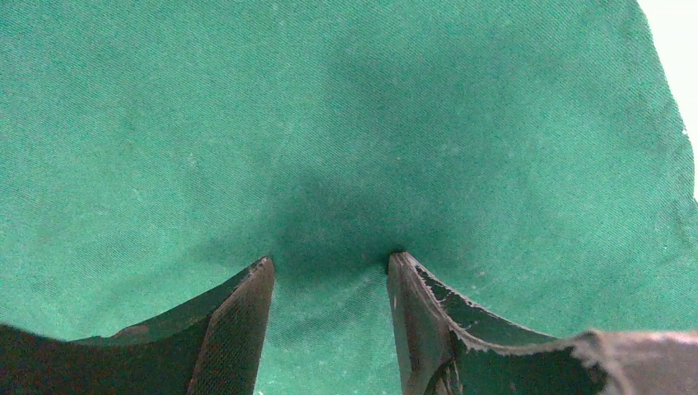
[request] Report the point-to-point distance between the point at column 415, row 16 and the point at column 230, row 141. Use centimeters. Leave out the unit.
[reply] 8.3
[request] Can you tell if the point at column 230, row 141 is more than 11cm away from the camera? Answer yes or no.
[reply] Yes
[request] Depth to the point at column 478, row 326, please. Use centimeters. Leave out the unit.
[reply] 7.5
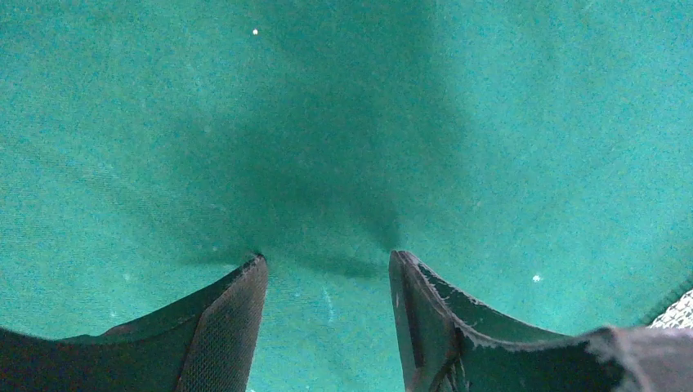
[request] Report the point-to-point distance between the point at column 535, row 46 and the point at column 641, row 150. Use centimeters. Leave out the unit.
[reply] 7.7
[request] Can you tell if the point at column 641, row 150 is more than 9cm away from the camera? Answer yes or no.
[reply] Yes
[request] Depth to the point at column 188, row 375, please. Use centimeters. Leave out the unit.
[reply] 7.1
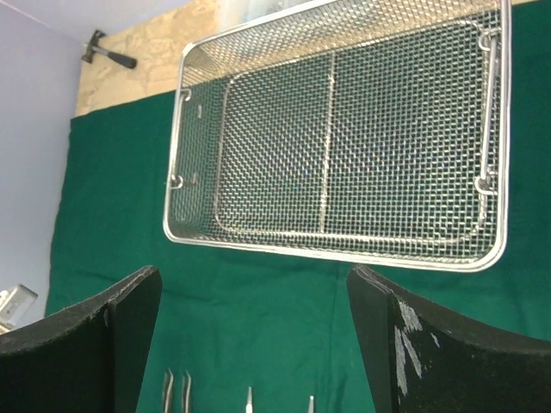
[request] Report the point-to-point distance between the point at column 91, row 394 and the point at column 182, row 87. Use centimeters. Leave out the unit.
[reply] 43.5
[request] Can you tell if the point at column 77, row 43 is more than 43cm away from the camera? Answer yes or no.
[reply] Yes
[request] Depth to the point at column 182, row 87, please. Use centimeters. Leave out the unit.
[reply] 46.6
